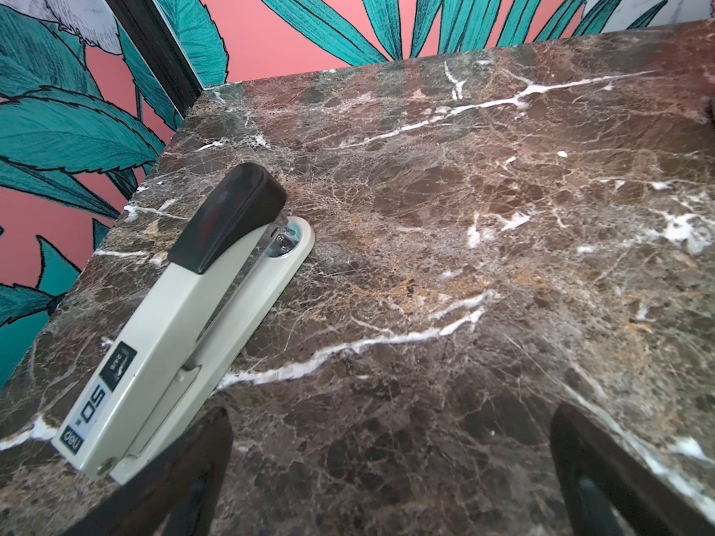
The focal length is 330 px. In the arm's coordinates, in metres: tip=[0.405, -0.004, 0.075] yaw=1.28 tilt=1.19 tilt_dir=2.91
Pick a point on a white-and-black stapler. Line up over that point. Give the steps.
White-and-black stapler: pixel (196, 318)
Spot straight below the gripper: (407, 463)
Offset right in the image ~ -0.096 m
Offset up in the image ~ 0.054 m
Image right, in the arm's axes = (cos(yaw), sin(yaw)) = (cos(1.28), sin(1.28)) = (0.287, 0.958)
Image up, in the arm's axes = (-sin(yaw), cos(yaw)) = (-0.958, 0.287)
Move = offset right * image right + offset up * image up = -0.096 * (0.287, 0.958) + 0.054 * (-0.958, 0.287) = (-0.079, -0.076) m
Target = tip + move = (0.405, -0.004) + (-0.079, -0.076) = (0.326, -0.080) m
Distance to move = sqrt((-0.079)**2 + (-0.076)**2) = 0.110 m
Lined up already (within 0.02 m)? 0.110 >= 0.02, so no
